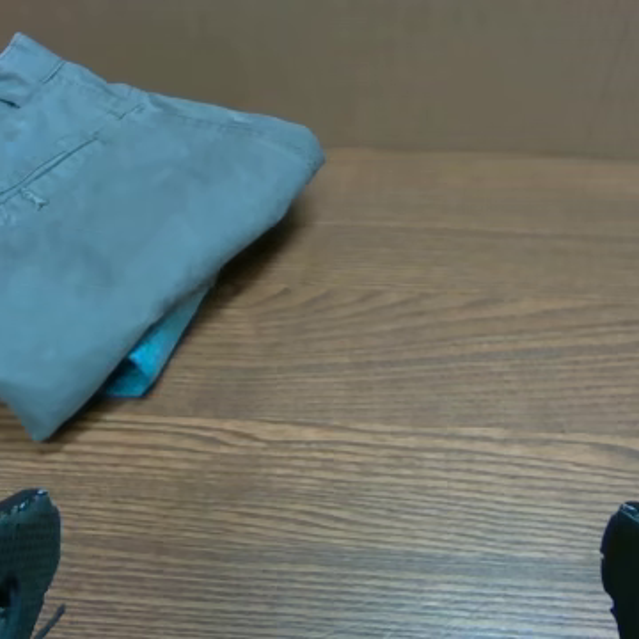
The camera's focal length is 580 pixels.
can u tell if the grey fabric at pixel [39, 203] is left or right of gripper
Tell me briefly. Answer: Left, I think.
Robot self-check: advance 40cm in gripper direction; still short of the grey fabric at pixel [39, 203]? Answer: No
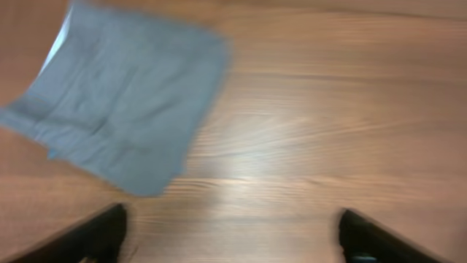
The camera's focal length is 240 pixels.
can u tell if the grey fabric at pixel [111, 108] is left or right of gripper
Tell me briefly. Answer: Left, I think.
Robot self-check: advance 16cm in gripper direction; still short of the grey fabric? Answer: Yes
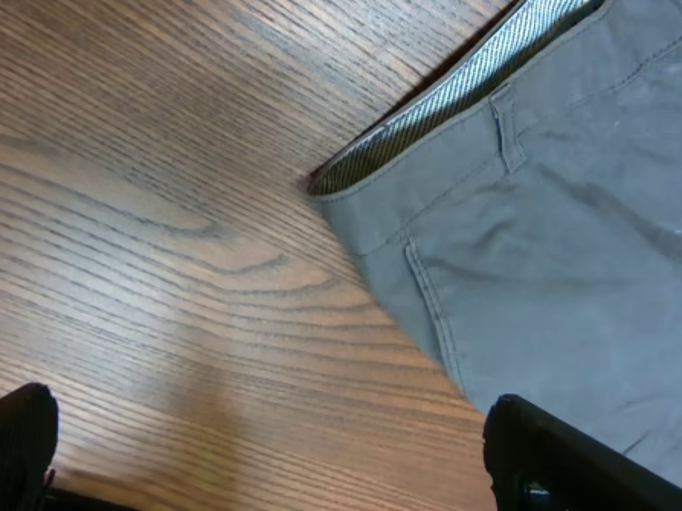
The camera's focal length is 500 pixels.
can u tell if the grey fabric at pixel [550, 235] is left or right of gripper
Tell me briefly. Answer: Right, I think.
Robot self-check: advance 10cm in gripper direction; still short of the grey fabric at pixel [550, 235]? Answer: Yes
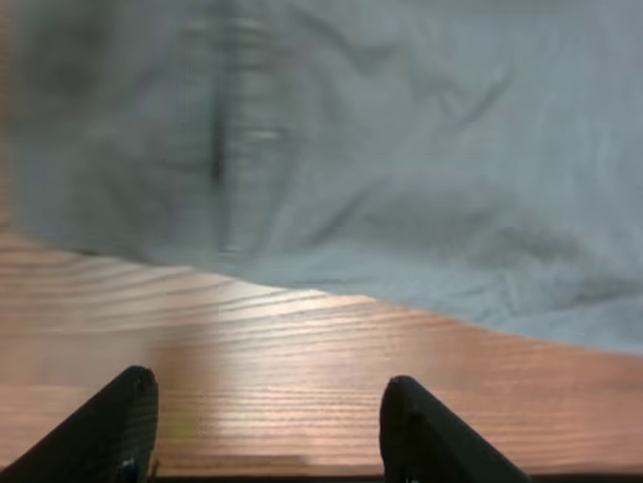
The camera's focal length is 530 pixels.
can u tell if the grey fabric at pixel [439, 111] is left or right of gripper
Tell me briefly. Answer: Right, I think.
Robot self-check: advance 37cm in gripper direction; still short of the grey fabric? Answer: No
